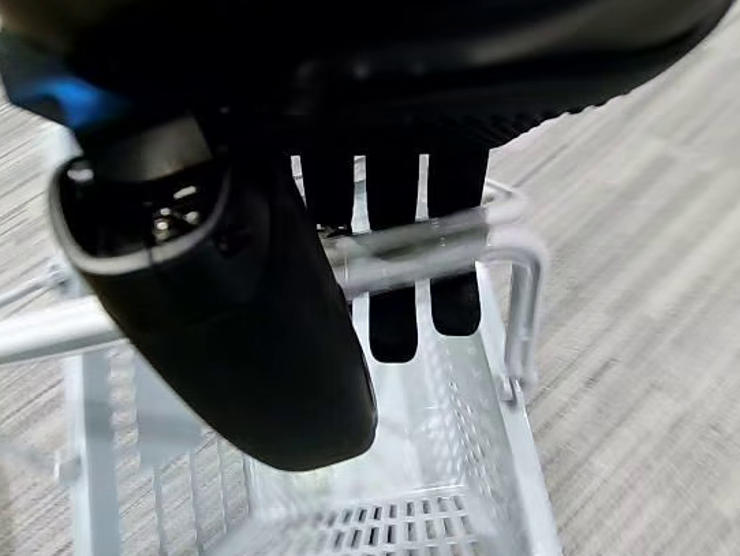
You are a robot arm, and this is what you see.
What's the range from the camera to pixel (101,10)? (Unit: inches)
The distance between the lens and pixel (101,10) is 1.8 inches.
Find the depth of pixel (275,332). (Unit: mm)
Looking through the camera, pixel (275,332) is about 63 millimetres away.
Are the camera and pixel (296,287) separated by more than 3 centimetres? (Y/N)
Y
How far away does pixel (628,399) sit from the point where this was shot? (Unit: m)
From the lens, pixel (628,399) is about 0.624 metres away.
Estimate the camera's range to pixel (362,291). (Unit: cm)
The distance between the lens and pixel (362,291) is 10.3 centimetres.
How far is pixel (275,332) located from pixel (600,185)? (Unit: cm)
The distance of pixel (275,332) from pixel (600,185) is about 98.3 centimetres.
